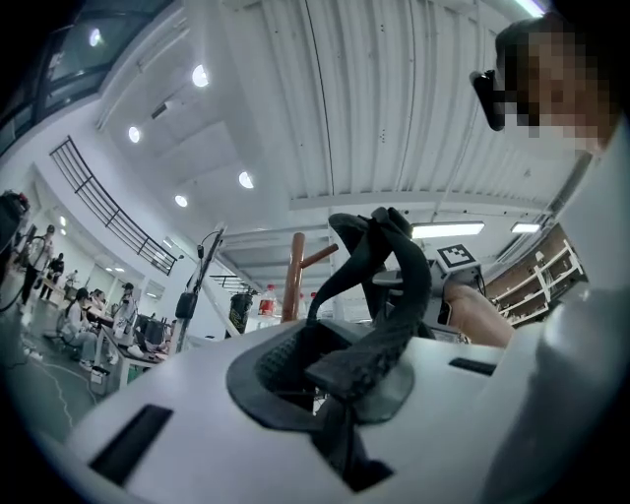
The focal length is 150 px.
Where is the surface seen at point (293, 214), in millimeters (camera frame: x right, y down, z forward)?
(-222, -386, 1542)

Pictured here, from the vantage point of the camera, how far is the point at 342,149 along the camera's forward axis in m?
1.14

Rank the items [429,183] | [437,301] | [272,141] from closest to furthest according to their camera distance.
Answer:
[437,301] → [272,141] → [429,183]

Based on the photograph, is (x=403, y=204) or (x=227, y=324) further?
(x=403, y=204)

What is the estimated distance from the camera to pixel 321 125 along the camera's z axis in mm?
976

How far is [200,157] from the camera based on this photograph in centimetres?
107.7

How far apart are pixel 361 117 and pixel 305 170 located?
2.215 ft

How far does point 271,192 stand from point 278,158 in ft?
1.00

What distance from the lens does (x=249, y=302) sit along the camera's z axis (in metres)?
0.53

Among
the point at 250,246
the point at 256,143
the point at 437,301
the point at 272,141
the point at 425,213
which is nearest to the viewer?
the point at 437,301

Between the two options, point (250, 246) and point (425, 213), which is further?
point (425, 213)

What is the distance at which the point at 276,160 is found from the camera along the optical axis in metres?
1.11

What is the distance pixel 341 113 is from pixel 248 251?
119.7 cm

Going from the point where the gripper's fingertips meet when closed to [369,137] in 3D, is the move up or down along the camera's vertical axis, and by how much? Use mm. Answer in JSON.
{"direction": "up", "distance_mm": 1009}

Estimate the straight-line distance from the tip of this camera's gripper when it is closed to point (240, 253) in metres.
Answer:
0.69

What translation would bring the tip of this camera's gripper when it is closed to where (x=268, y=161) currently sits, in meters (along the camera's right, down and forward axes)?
(-0.359, -0.724, 0.892)

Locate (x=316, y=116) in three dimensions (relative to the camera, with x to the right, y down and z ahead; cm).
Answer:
(1.3, -103.4, 91.9)

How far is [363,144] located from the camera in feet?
3.58

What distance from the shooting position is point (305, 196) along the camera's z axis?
1571 mm

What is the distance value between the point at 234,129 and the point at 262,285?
1.13 metres

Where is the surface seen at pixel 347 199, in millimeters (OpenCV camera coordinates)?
(345, -532, 1481)

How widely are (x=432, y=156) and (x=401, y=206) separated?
1.993 ft

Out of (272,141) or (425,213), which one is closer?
(272,141)

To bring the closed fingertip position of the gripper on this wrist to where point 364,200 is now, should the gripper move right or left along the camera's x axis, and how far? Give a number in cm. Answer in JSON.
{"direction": "right", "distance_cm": 50.6}

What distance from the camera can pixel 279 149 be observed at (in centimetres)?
113.7

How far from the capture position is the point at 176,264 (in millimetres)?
3960

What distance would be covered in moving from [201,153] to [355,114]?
1396 mm
